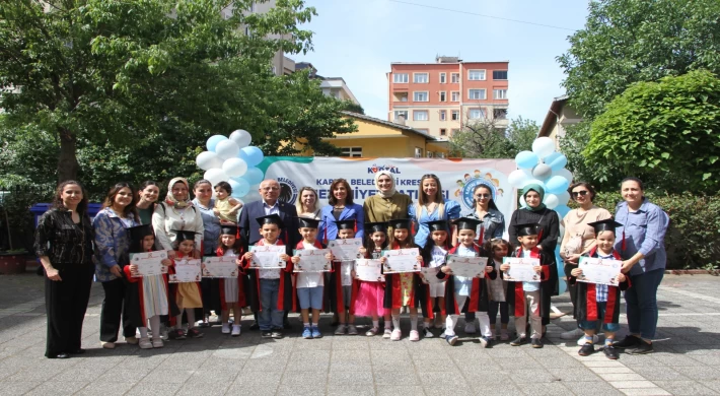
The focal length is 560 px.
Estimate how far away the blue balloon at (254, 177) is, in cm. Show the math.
Edges: (247, 168), (262, 180)
True span ≈ 26.3 cm
Span in the image = √((262 - 247)² + (180 - 168)²) = 19 px
Depth = focal length · true span / span in the image = 560 · 26.3 / 19 = 775.2 cm
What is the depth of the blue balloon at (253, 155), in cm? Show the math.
Edges: (238, 156), (264, 156)
True span ≈ 35.4 cm
Span in the image = 264 - 238 = 26 px
Depth = focal length · true span / span in the image = 560 · 35.4 / 26 = 762.5 cm
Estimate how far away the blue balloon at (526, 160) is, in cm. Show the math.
Edges: (515, 159), (538, 159)
True span ≈ 31.9 cm
Span in the image = 538 - 515 = 23 px
Depth = focal length · true span / span in the image = 560 · 31.9 / 23 = 776.7 cm
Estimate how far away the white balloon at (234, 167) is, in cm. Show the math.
Edges: (221, 167), (247, 167)
True span ≈ 34.8 cm
Span in the image = 247 - 221 = 26 px
Depth = focal length · true span / span in the image = 560 · 34.8 / 26 = 749.5 cm
